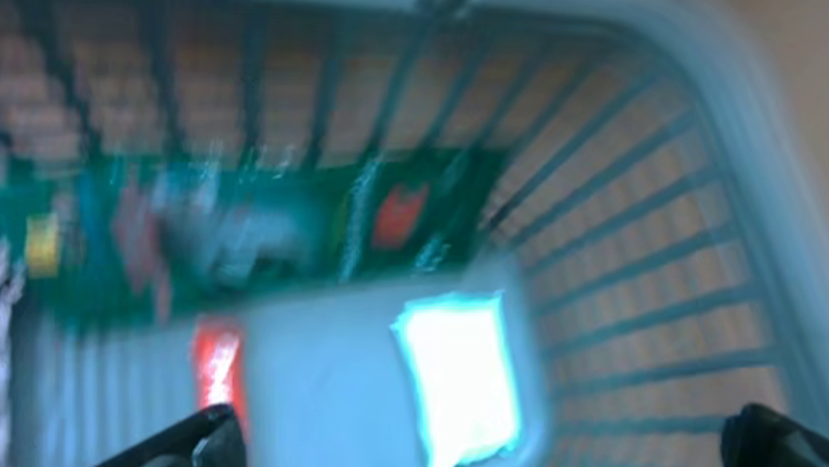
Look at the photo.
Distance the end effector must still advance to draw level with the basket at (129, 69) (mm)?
158 mm ahead.
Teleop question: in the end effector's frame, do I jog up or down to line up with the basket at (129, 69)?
In the gripper frame, the vertical direction toward the basket at (129, 69) is up.
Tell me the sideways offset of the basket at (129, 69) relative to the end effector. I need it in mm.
154 mm left.
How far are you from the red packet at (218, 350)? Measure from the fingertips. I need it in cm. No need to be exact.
Looks like 33 cm.
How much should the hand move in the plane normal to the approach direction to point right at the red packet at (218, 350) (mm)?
It's 190 mm left and 151 mm down in the gripper's frame.
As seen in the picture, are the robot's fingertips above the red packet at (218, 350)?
No.
